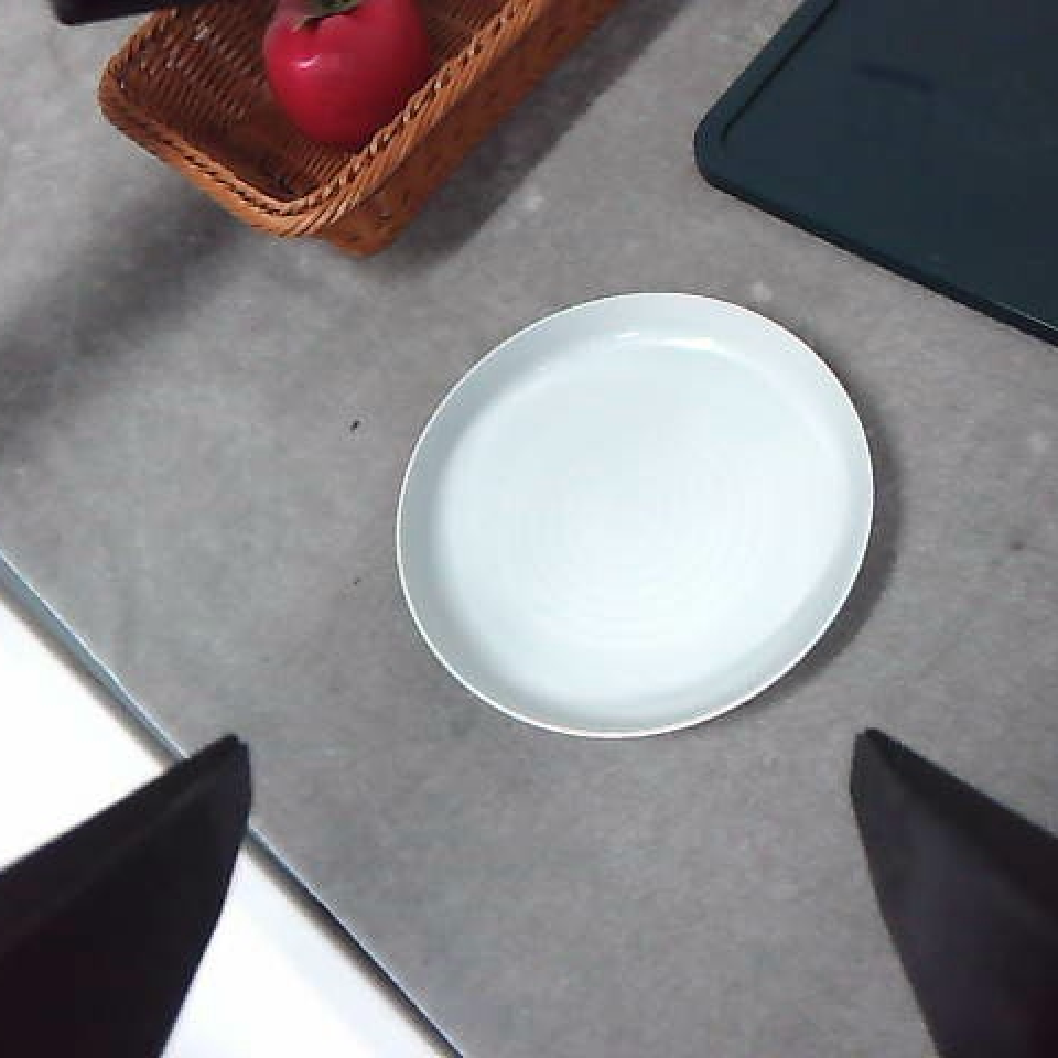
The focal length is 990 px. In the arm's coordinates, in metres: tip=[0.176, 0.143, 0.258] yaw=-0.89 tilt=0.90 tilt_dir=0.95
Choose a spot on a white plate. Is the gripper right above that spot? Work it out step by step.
White plate: at (633, 516)
Where the gripper would land: (777, 943)
Gap right in the image ≈ -0.038 m
Gap up in the image ≈ 0.155 m
Image right, in the arm's axes = (cos(yaw), sin(yaw)) = (cos(-0.89), sin(-0.89)) = (0.629, -0.777)
Image up, in the arm's axes = (-sin(yaw), cos(yaw)) = (0.777, 0.629)
Move = gap right · image right + gap up · image up = -0.038 · (0.629, -0.777) + 0.155 · (0.777, 0.629) = (0.097, 0.127) m
Target = tip + move = (0.176, 0.143) + (0.097, 0.127) = (0.273, 0.270) m
Distance to move = √(0.097² + 0.127²) = 0.160 m
Lined up (within 0.02 m)? 0.160 ≥ 0.02, so no
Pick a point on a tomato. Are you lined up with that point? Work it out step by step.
Tomato: at (344, 71)
Where the gripper would land: (777, 943)
Gap right in the image ≈ -0.151 m
Gap up in the image ≈ 0.371 m
Image right, in the arm's axes = (cos(yaw), sin(yaw)) = (cos(-0.89), sin(-0.89)) = (0.629, -0.777)
Image up, in the arm's axes = (-sin(yaw), cos(yaw)) = (0.777, 0.629)
Move = gap right · image right + gap up · image up = -0.151 · (0.629, -0.777) + 0.371 · (0.777, 0.629) = (0.193, 0.351) m
Target = tip + move = (0.176, 0.143) + (0.193, 0.351) = (0.369, 0.494) m
Distance to move = √(0.193² + 0.351²) = 0.401 m
Lined up (within 0.02 m)? 0.401 ≥ 0.02, so no
